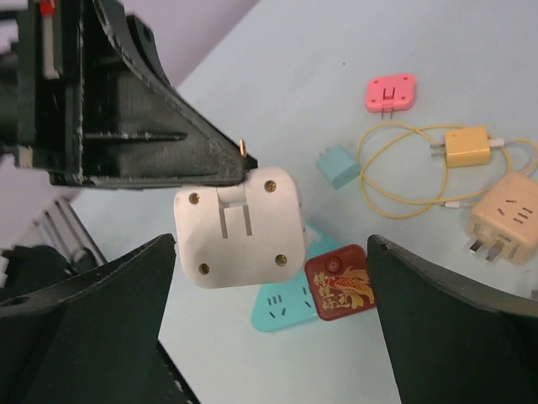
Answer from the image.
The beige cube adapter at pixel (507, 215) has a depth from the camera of 11.2 inches.
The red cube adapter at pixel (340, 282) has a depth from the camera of 11.1 inches.
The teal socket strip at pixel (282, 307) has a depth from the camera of 14.0 inches.
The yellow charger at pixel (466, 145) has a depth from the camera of 14.2 inches.
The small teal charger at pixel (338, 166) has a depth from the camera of 16.5 inches.
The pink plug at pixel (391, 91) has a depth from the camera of 17.9 inches.
